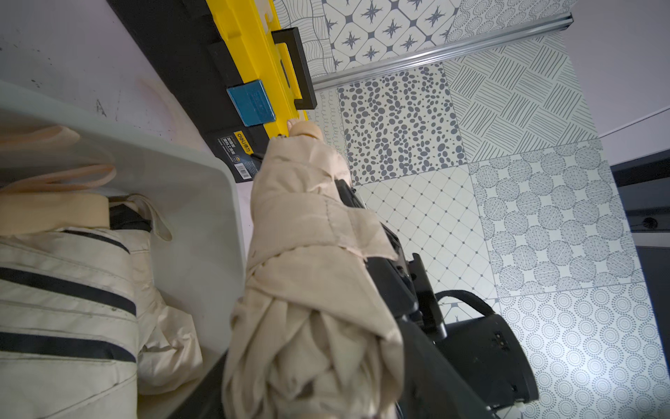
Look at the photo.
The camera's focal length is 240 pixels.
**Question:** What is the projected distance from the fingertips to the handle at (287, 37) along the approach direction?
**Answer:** 39.0 cm or so.

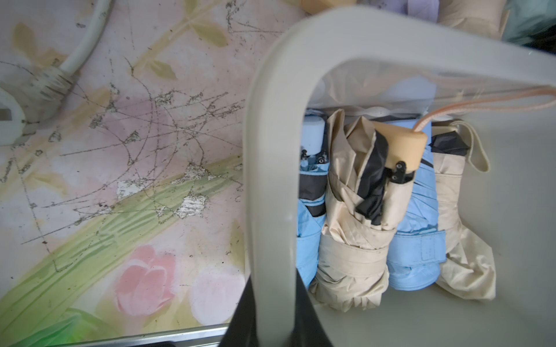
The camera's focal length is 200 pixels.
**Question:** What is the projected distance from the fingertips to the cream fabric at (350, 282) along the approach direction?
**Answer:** 4.6 cm or so.

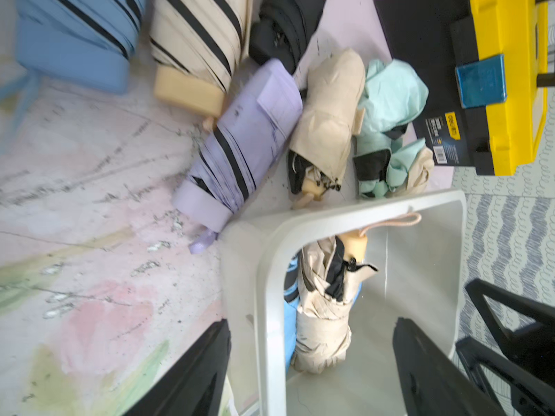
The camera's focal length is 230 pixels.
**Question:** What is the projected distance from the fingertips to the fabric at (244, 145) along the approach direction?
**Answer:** 14.9 cm or so.

